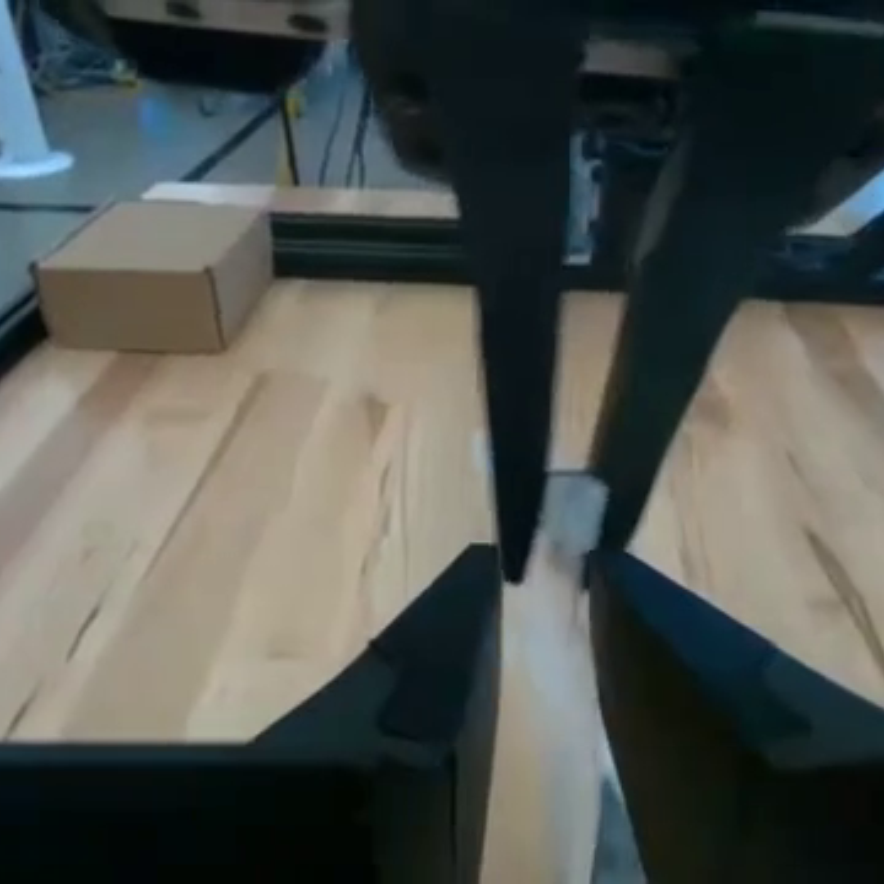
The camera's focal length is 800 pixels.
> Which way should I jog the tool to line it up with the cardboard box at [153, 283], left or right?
Left, no doubt.
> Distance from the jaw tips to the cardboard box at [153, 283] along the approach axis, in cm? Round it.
Roughly 35 cm ahead of the tips.
